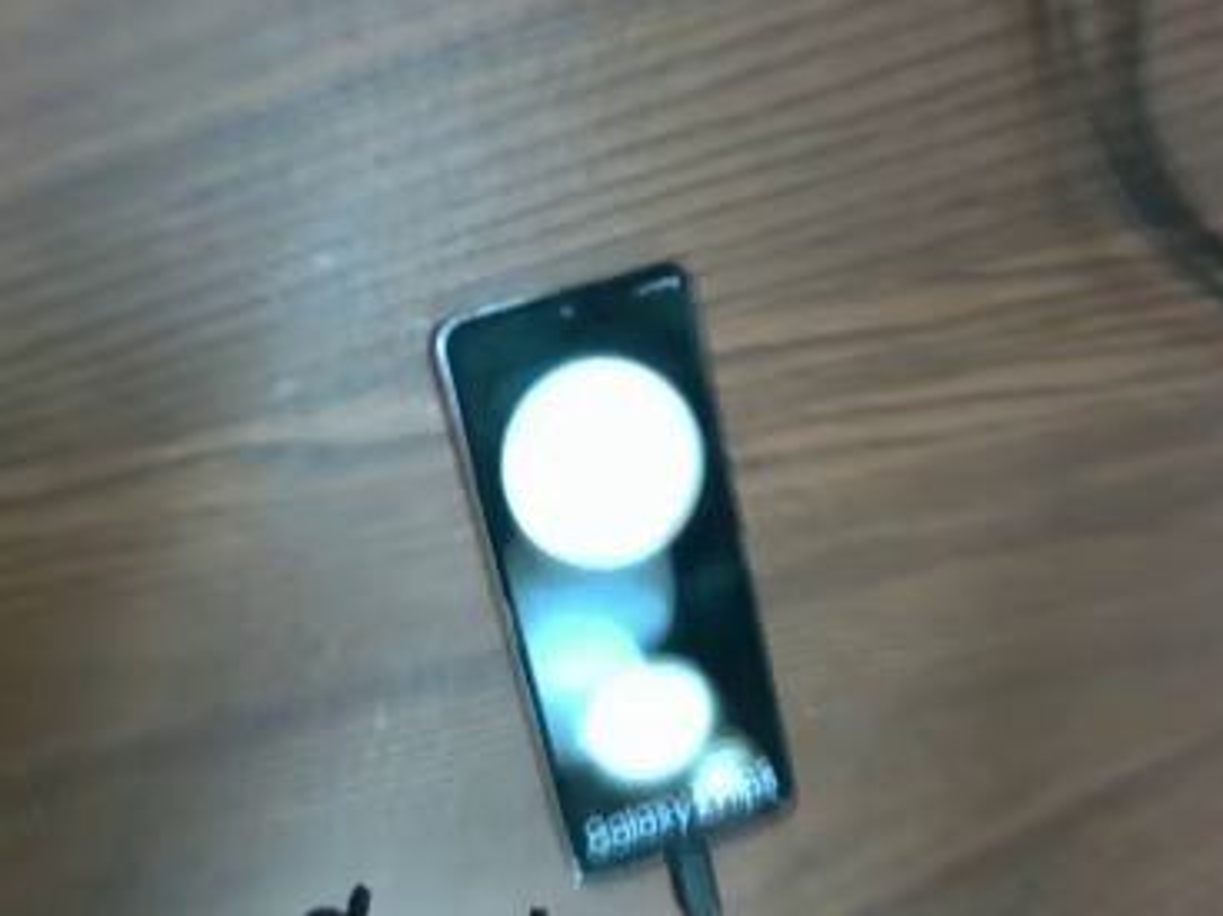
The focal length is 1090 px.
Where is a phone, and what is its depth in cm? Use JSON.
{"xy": [574, 378], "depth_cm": 28.1}
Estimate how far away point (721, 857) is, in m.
0.323
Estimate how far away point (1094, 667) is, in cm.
34.1
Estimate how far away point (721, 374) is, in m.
0.296
